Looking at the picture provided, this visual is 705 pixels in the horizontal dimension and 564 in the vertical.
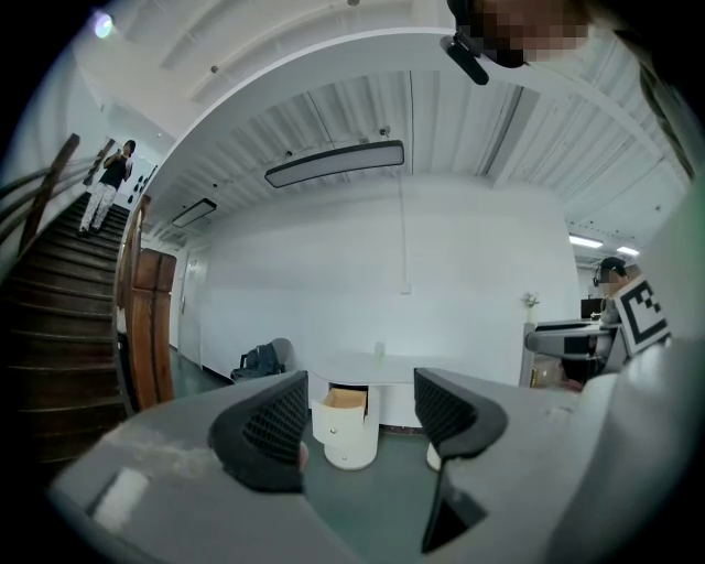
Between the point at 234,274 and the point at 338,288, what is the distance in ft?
5.110

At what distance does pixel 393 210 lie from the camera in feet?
4.968

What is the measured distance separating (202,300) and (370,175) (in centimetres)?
304.7

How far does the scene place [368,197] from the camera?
1.611 meters

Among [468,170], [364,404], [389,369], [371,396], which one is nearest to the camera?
[364,404]

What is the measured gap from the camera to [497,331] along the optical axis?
1.111m

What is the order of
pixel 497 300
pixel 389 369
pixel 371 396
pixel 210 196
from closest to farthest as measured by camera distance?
pixel 371 396, pixel 389 369, pixel 497 300, pixel 210 196

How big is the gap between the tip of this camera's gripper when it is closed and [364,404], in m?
0.938

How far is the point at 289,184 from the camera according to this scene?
131.1 cm

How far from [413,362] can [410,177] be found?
1764 mm

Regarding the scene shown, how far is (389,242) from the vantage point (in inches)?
58.09

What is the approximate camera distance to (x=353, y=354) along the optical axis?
4.426 feet

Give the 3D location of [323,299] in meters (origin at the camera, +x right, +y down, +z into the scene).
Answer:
(-0.305, 0.137, 1.552)

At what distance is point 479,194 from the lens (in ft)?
4.311

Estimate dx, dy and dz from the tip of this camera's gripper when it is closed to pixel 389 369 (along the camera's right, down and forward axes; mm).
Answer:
(210, 494, 876)

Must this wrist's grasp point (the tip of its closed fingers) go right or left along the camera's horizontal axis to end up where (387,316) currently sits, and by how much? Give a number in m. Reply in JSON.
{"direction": "right", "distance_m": 0.262}

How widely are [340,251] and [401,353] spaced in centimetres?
107.4

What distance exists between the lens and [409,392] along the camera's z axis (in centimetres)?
118.8

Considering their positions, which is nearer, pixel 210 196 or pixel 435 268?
pixel 435 268

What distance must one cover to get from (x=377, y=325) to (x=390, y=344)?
0.635 feet

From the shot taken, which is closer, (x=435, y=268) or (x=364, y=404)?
(x=364, y=404)

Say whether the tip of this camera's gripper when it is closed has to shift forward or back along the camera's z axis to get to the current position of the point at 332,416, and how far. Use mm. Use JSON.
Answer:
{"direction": "forward", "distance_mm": 503}

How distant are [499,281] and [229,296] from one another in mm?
3031

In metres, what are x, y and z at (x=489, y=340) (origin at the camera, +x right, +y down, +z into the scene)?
(1.115, 0.468, 1.117)

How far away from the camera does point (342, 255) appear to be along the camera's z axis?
1.576 m

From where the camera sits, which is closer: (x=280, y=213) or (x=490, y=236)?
(x=490, y=236)

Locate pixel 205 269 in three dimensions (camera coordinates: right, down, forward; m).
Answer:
(-2.492, -0.257, 2.193)
